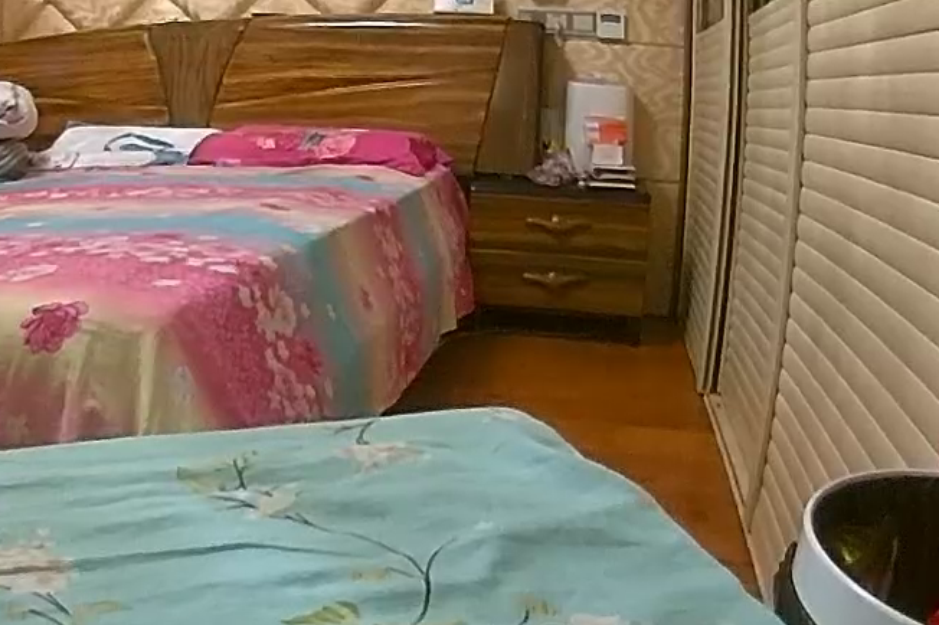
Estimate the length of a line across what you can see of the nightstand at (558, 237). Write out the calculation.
Actual size: about 34.3 cm
Endpoints: (550, 313), (564, 187)
Size in the image = sqrt((564 - 550)^2 + (313 - 187)^2) = 127 px
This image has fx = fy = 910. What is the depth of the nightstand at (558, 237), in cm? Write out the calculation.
Distance from the camera = focal length * actual size / size in the image = 910 * 34.3 / 127 = 245.8 cm
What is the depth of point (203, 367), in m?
0.90
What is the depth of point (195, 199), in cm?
159.3
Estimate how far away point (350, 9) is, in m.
2.58
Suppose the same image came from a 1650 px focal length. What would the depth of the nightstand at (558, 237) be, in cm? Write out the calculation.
Distance from the camera = focal length * actual size / size in the image = 1650 * 34.3 / 127 = 445.6 cm
